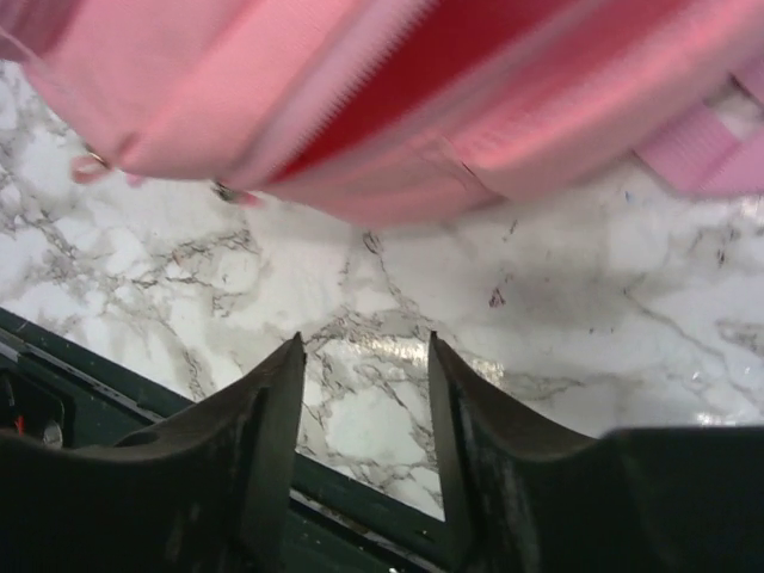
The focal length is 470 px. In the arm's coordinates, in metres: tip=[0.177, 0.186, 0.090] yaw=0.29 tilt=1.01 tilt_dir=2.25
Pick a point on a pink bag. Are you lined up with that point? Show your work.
Pink bag: at (227, 114)
Spot straight below the gripper: (458, 335)
Gap right in the image: about -0.008 m
Gap up in the image: about 0.062 m
Image right, in the arm's axes = (cos(yaw), sin(yaw)) = (cos(0.29), sin(0.29)) = (0.958, 0.286)
Image up, in the arm's axes = (-sin(yaw), cos(yaw)) = (-0.286, 0.958)
Move = gap right * image right + gap up * image up = -0.008 * (0.958, 0.286) + 0.062 * (-0.286, 0.958) = (-0.025, 0.057) m
Target = tip + move = (0.177, 0.186) + (-0.025, 0.057) = (0.152, 0.243) m
Length of the move = sqrt((-0.025)^2 + 0.057^2) = 0.062 m
Lined up (within 0.02 m)? 0.062 >= 0.02, so no
